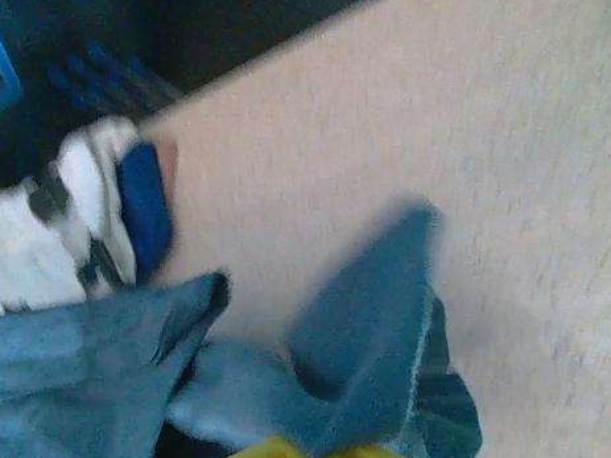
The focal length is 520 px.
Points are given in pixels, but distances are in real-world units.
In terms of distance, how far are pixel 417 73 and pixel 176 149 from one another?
0.321 metres

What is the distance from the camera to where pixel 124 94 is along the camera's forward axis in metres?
0.665

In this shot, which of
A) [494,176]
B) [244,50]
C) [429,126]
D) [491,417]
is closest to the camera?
[491,417]

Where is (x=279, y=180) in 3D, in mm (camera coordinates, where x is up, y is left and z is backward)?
(50, 27, -541)

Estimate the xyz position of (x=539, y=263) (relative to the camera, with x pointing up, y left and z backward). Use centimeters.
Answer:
(-2.5, -16.8, -36.9)

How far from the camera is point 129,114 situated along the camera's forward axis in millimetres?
701

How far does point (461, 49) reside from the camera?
1.523 ft

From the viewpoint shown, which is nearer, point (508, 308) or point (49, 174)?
point (508, 308)

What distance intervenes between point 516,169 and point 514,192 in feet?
0.060

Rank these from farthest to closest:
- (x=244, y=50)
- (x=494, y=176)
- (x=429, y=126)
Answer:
1. (x=244, y=50)
2. (x=429, y=126)
3. (x=494, y=176)

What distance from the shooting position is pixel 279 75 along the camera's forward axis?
592mm

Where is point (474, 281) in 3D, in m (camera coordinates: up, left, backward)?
(-0.041, -0.129, -0.392)

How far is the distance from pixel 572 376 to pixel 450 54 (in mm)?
290

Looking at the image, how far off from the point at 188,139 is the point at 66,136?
0.214 metres

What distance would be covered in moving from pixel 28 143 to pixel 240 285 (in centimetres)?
44.2

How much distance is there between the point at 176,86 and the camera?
2.153 feet

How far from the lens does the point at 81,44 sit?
0.588 metres

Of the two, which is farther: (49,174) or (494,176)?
(49,174)

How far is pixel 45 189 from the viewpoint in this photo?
610 mm

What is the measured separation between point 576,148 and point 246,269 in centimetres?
31.6

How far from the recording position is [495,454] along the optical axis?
1.128ft

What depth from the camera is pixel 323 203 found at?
49.8 centimetres

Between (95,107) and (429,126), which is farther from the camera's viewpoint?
(95,107)
